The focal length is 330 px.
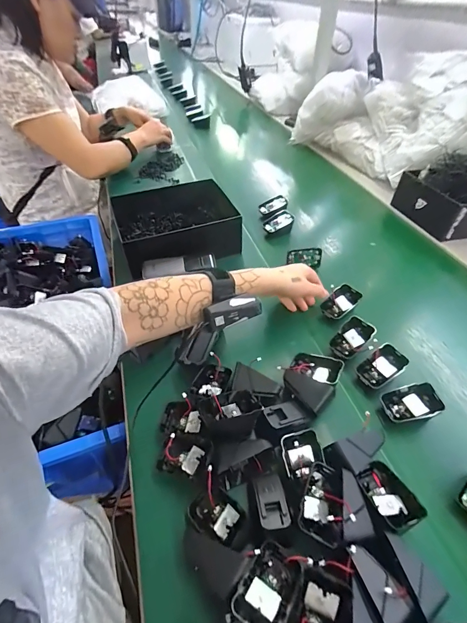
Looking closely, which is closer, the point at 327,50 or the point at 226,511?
the point at 226,511

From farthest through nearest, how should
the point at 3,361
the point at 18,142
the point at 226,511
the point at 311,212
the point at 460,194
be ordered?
the point at 311,212, the point at 18,142, the point at 460,194, the point at 226,511, the point at 3,361

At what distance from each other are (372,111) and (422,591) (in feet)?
3.623

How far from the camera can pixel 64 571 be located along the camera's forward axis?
338mm

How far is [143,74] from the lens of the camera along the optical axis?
203.5 centimetres

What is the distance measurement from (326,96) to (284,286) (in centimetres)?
86.5

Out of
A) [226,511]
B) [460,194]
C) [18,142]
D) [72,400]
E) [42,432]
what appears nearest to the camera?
[72,400]

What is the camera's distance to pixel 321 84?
107.3 centimetres

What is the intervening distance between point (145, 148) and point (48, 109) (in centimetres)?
29.5

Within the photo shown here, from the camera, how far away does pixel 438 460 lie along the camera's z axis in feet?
1.343

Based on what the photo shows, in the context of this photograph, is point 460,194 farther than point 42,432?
Yes

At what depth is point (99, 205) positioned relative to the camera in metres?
1.078

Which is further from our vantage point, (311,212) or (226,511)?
(311,212)

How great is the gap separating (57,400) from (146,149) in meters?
0.991

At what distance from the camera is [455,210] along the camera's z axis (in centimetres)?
70.3

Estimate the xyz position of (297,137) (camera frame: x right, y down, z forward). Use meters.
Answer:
(0.228, -0.624, 1.175)

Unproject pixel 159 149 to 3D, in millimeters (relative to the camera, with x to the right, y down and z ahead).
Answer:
(-243, -530, 1074)

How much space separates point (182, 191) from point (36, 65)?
53.1 centimetres

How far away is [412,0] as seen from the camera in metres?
1.073

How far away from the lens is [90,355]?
0.947ft

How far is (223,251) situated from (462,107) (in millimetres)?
671

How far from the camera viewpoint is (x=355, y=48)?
4.089 feet

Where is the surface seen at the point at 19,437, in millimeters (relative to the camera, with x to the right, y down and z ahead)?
(-155, 91, 238)
